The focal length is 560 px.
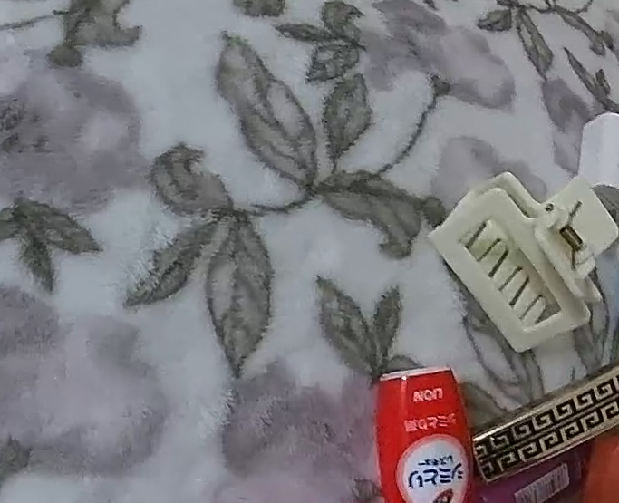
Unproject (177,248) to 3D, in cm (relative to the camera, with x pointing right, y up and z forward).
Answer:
(-3.6, 0.1, 15.1)

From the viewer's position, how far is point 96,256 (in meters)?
0.143

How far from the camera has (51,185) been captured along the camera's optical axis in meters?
0.145

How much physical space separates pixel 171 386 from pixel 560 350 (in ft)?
0.451

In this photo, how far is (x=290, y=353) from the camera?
0.152 metres

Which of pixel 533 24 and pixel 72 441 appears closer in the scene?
pixel 72 441

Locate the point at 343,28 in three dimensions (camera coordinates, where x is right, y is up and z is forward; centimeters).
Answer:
(1.6, 8.3, 19.7)

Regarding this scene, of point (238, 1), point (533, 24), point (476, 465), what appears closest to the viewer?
point (476, 465)

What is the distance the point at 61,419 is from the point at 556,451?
0.453 ft

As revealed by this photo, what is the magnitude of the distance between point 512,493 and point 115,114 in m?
0.166

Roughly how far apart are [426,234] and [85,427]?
4.68 inches

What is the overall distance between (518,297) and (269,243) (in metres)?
0.079

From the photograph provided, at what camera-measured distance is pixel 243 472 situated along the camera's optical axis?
13.8 cm

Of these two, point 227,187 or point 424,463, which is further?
point 227,187

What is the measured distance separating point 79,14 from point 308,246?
10.8cm

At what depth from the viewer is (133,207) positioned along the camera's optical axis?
5.93 inches

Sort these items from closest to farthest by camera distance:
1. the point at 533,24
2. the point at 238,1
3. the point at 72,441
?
the point at 72,441, the point at 238,1, the point at 533,24

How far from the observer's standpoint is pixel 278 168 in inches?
6.66

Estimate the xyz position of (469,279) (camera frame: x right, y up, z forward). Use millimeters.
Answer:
(52, -7, 175)

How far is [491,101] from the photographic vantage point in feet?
0.694

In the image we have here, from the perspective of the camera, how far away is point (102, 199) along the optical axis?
5.84 inches

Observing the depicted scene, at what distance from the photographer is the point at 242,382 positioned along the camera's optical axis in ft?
0.476

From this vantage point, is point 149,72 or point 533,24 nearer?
point 149,72
